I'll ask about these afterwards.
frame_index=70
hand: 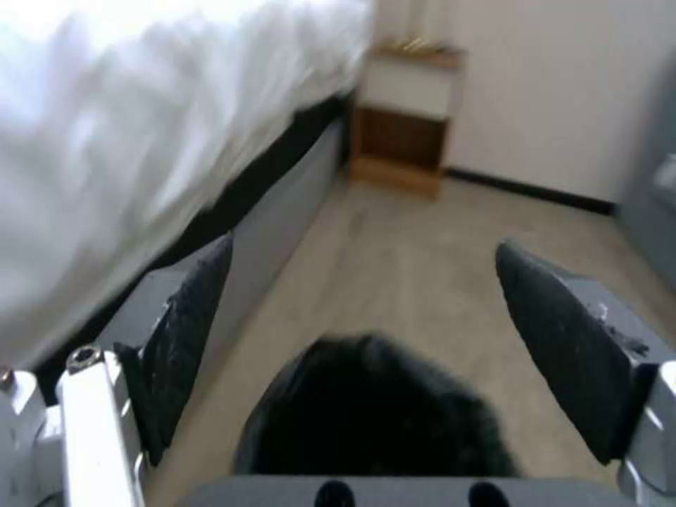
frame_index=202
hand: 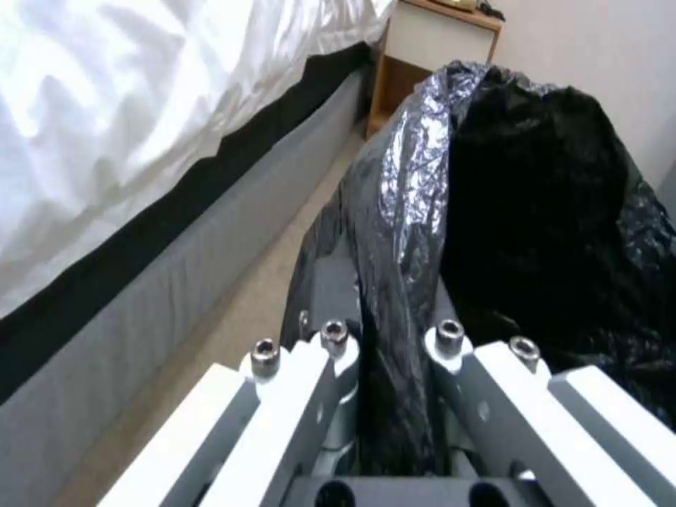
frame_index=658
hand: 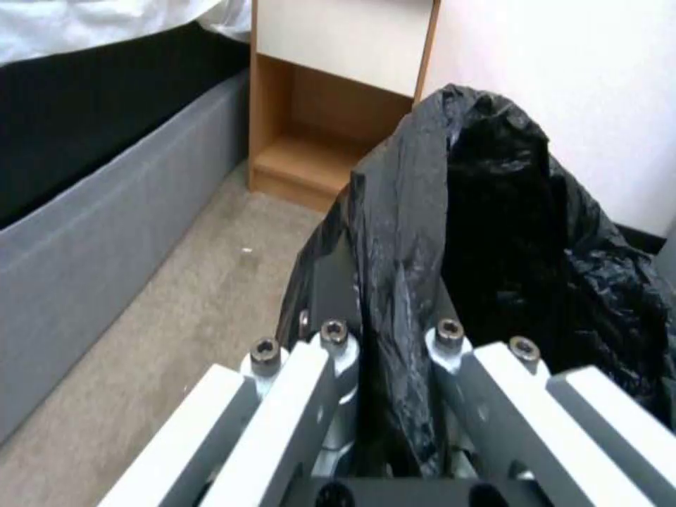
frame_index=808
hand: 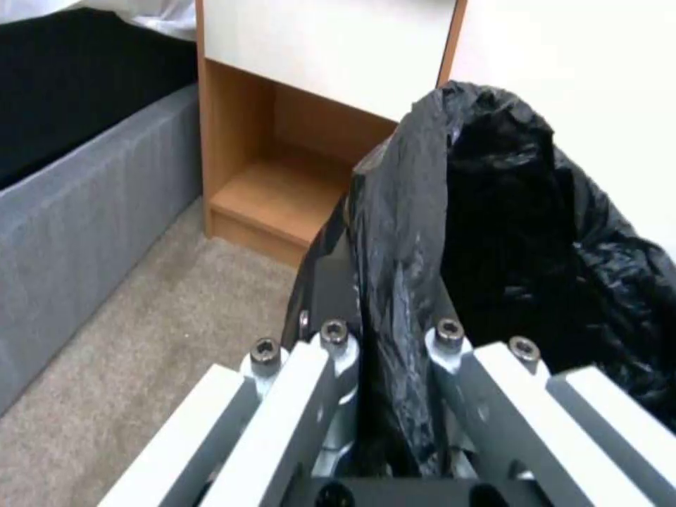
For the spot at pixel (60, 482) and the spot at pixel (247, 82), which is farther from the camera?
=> spot at pixel (247, 82)
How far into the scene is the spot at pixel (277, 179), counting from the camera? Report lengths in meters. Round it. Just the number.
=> 0.8
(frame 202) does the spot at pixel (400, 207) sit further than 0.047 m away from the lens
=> Yes.
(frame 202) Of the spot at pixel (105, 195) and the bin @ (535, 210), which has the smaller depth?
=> bin @ (535, 210)
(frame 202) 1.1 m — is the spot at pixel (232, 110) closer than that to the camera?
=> Yes.
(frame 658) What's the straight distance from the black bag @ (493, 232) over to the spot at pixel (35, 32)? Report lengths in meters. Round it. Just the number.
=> 0.5
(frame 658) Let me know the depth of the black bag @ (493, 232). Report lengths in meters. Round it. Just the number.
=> 0.2
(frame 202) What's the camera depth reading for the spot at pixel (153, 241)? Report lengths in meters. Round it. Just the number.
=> 0.5
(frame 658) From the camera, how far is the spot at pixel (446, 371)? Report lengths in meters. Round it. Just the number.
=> 0.1
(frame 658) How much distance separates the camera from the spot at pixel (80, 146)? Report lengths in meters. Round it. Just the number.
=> 0.5
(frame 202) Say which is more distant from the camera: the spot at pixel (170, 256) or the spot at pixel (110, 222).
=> spot at pixel (170, 256)
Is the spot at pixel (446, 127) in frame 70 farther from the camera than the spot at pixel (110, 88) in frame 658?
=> Yes.
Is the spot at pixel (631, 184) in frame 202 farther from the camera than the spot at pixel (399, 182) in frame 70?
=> No.
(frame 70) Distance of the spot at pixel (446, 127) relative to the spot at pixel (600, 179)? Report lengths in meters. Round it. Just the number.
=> 0.8
